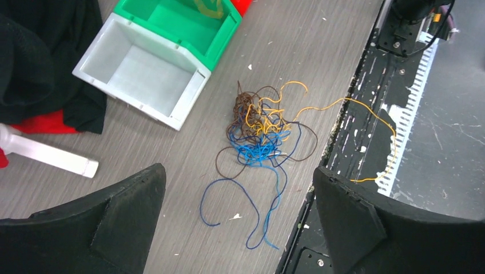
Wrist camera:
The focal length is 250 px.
Increasing the gripper's distance from the white bin at x=135, y=65 requires a lateral move to the right.
The answer for where the white bin at x=135, y=65 is vertically in the image relative to the green bin at x=197, y=23 is down.
Decreasing the gripper's distance from the green bin at x=197, y=23 requires a lateral move to the left.
